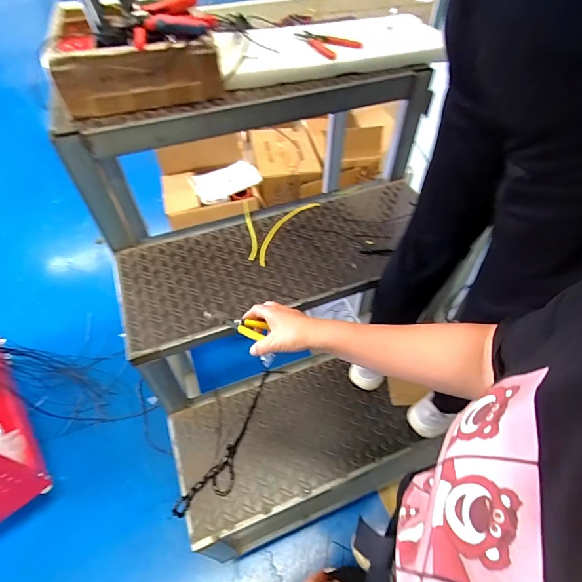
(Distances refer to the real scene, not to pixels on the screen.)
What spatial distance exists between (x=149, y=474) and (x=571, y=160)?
1.409 m

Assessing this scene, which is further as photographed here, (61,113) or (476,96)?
(61,113)

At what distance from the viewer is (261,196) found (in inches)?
74.44

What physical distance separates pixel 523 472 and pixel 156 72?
75.0 cm

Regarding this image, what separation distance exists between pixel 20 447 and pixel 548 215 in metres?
1.471

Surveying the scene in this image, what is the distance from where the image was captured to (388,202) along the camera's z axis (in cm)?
96.7

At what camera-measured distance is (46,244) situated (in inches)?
77.37

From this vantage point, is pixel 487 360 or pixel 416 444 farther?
pixel 416 444

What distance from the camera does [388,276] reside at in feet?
2.311

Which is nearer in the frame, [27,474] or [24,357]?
[27,474]

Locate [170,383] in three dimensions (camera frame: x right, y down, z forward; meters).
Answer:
(-0.287, 0.220, 0.872)

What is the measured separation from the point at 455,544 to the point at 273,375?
782 millimetres

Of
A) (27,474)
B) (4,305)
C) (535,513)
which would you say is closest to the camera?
(535,513)

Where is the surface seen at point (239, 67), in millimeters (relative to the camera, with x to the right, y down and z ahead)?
(-104, -454, 742)

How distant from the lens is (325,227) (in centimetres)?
90.5

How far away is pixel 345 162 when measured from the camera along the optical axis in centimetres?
197.8

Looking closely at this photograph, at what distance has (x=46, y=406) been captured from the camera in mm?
1306

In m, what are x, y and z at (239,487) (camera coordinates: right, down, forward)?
(-0.113, 0.433, 0.804)

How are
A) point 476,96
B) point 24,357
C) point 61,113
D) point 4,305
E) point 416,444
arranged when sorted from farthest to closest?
point 4,305 > point 24,357 > point 416,444 > point 61,113 > point 476,96

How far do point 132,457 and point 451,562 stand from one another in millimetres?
1371

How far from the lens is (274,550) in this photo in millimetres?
1130

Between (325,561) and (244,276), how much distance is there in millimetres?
938

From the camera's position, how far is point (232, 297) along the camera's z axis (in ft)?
2.529
